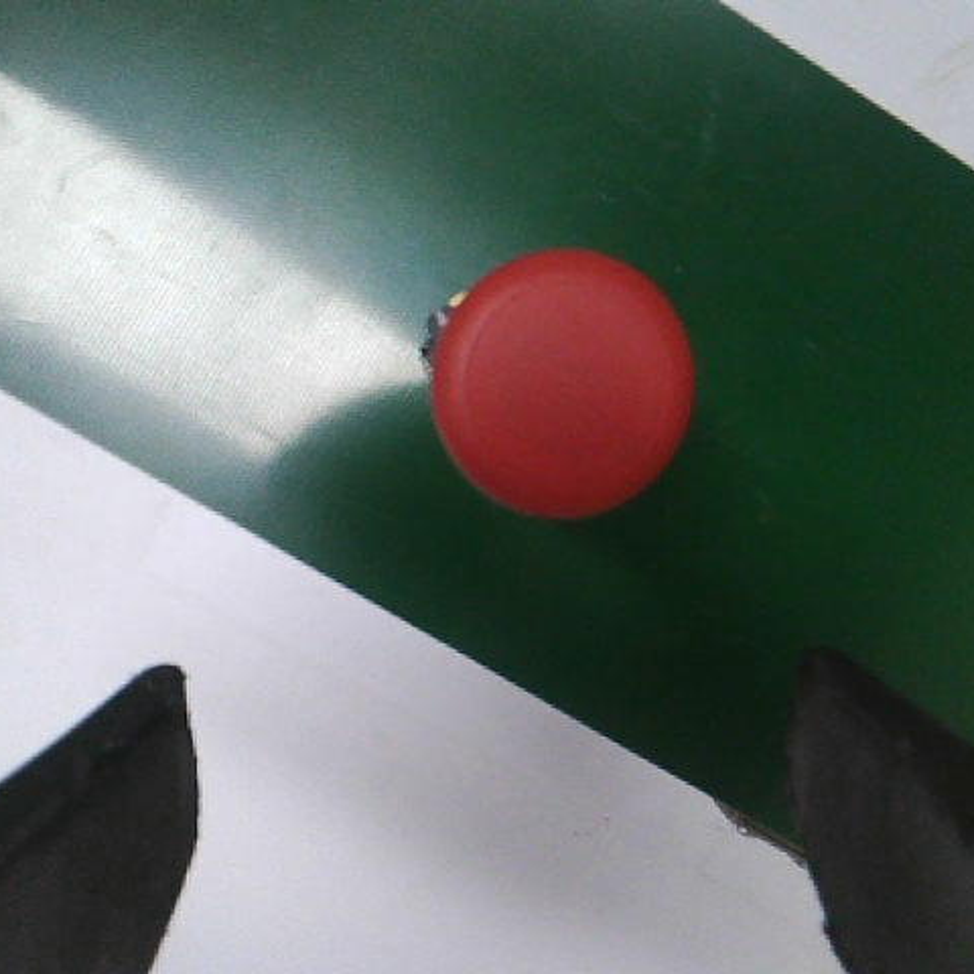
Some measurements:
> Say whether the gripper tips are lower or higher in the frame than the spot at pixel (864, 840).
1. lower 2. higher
2.
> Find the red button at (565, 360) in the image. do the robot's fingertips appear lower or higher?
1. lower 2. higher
1.
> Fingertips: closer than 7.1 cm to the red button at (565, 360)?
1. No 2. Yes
2.
